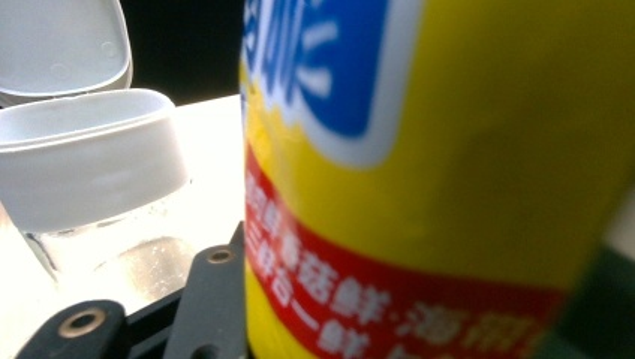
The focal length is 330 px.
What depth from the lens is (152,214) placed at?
14.9 cm

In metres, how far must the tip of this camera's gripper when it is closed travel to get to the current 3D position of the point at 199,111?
0.446

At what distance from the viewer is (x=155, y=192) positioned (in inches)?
5.61

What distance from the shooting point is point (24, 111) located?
15.9 centimetres

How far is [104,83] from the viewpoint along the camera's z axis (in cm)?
18.3

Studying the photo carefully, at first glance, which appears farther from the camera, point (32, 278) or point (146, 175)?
point (32, 278)

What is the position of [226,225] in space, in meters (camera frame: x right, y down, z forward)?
(-0.067, 0.034, 0.243)

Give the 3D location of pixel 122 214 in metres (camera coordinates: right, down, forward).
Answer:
(-0.083, 0.015, 0.138)

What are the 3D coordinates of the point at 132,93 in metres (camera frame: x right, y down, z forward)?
(-0.099, -0.046, 0.174)

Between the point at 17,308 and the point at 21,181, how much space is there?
11.1cm

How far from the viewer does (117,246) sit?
148mm

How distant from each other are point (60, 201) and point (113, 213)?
18 mm

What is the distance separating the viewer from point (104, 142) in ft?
0.404

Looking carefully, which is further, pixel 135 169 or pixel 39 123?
pixel 39 123

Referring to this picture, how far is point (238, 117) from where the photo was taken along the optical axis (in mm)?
469

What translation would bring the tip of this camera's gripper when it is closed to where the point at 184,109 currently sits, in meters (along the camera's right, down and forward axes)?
(-0.218, -0.117, 0.403)

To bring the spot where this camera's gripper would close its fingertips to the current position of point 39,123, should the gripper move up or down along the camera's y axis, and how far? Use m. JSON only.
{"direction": "up", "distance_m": 0.034}

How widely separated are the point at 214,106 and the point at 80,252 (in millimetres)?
411

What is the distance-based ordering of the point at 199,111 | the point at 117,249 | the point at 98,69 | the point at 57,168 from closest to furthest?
1. the point at 57,168
2. the point at 117,249
3. the point at 98,69
4. the point at 199,111

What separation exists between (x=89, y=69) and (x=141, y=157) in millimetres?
91

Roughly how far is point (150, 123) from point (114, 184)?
0.094 ft

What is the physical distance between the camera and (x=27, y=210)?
0.127 meters

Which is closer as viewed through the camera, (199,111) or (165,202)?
(165,202)

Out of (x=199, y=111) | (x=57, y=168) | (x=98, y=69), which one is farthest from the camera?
(x=199, y=111)

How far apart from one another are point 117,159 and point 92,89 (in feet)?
0.273

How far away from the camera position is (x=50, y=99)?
17.1 cm
